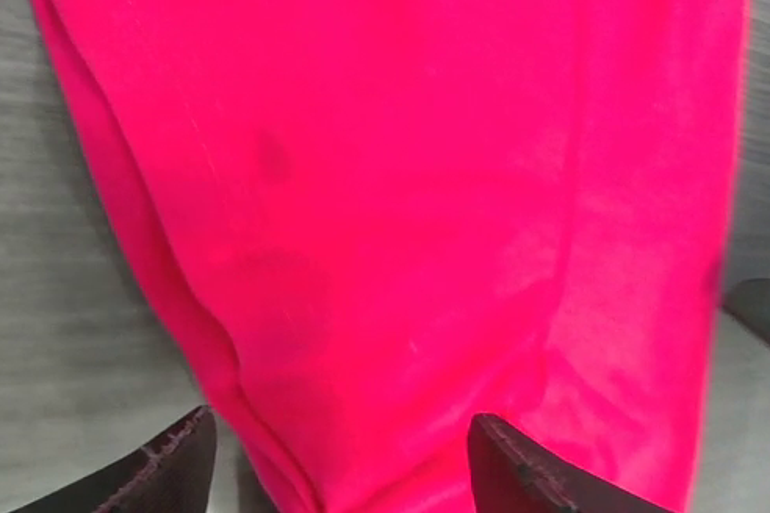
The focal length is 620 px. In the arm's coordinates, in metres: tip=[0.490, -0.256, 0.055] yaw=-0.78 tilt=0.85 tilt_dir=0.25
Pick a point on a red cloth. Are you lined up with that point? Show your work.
Red cloth: at (418, 199)
Where the gripper would land if lowered straight down: (298, 397)
Offset right in the picture ≈ 0.038 m
Offset up in the picture ≈ 0.055 m
Picture right, in the arm's axes = (cos(yaw), sin(yaw)) = (cos(-0.78), sin(-0.78)) = (0.711, -0.703)
Picture up, in the arm's axes = (-sin(yaw), cos(yaw)) = (0.703, 0.711)
Move = offset right × picture right + offset up × picture up = 0.038 × (0.711, -0.703) + 0.055 × (0.703, 0.711) = (0.066, 0.012) m
Target = tip + move = (0.490, -0.256) + (0.066, 0.012) = (0.556, -0.244) m
Distance to move = √(0.066² + 0.012²) = 0.067 m
Lined up (within 0.02 m)? 0.067 ≥ 0.02, so no
